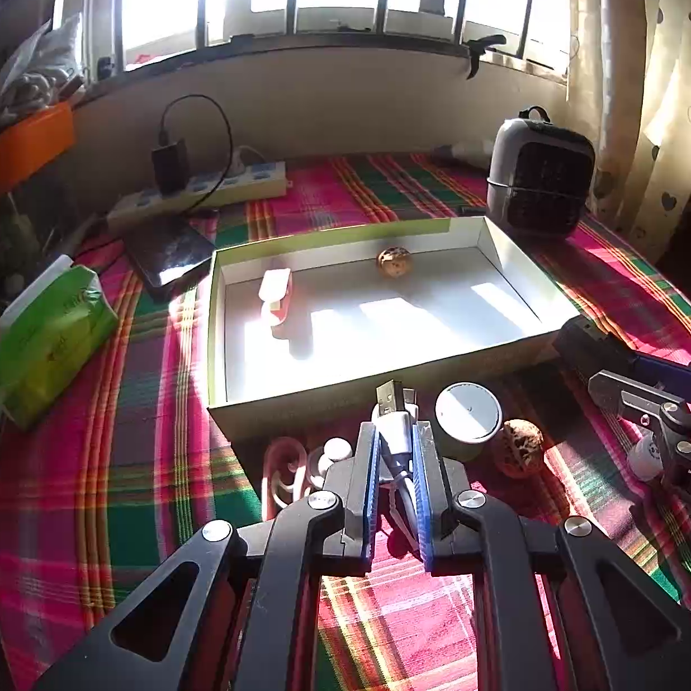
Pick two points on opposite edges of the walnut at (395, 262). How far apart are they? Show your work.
Real span ≈ 2.7 cm
Opposite edges: (377, 262), (411, 262)
Span in pixels = 411 - 377 = 34 px
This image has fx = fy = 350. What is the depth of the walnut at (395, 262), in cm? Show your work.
Depth = focal length * real span / span in pixels = 350 * 2.7 / 34 = 27.8 cm
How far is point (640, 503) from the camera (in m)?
0.160
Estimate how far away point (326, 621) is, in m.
0.118
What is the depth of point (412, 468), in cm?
9.9
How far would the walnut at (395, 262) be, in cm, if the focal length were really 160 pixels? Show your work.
Depth = focal length * real span / span in pixels = 160 * 2.7 / 34 = 12.7 cm
